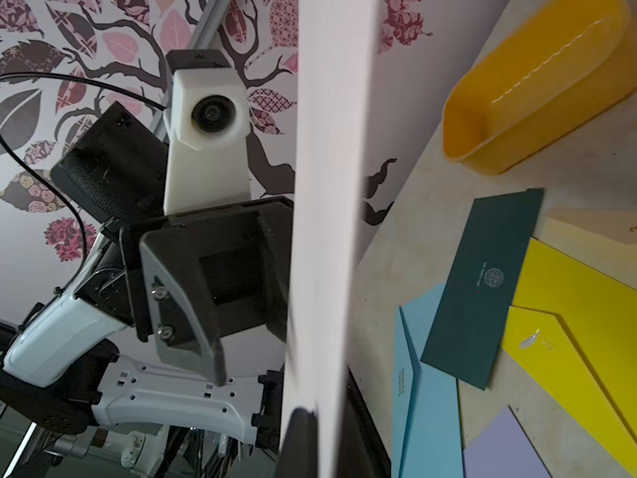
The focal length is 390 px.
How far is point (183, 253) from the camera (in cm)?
18.7
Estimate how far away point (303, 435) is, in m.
0.081
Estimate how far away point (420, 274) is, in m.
0.587
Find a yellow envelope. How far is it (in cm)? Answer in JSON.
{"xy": [623, 360], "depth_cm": 30.9}
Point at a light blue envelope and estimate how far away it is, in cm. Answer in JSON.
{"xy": [425, 389], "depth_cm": 47.5}
